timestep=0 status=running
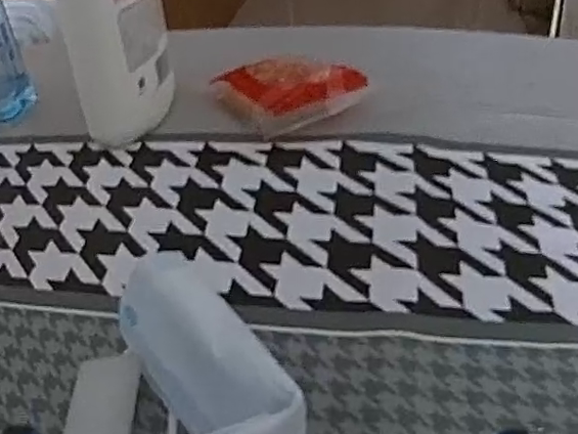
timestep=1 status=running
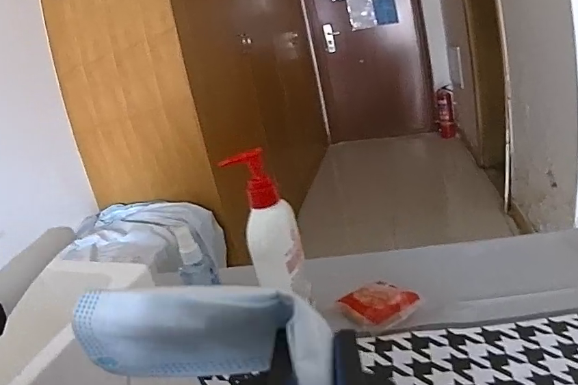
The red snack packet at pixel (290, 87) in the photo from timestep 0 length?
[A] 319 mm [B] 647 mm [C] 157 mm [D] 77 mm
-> D
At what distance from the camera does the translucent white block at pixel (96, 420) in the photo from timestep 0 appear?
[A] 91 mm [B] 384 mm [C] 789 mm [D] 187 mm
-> D
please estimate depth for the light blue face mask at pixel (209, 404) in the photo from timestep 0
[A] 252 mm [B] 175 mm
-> B
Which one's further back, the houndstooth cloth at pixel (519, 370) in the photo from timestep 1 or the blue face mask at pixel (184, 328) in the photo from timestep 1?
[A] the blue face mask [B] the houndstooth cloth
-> B
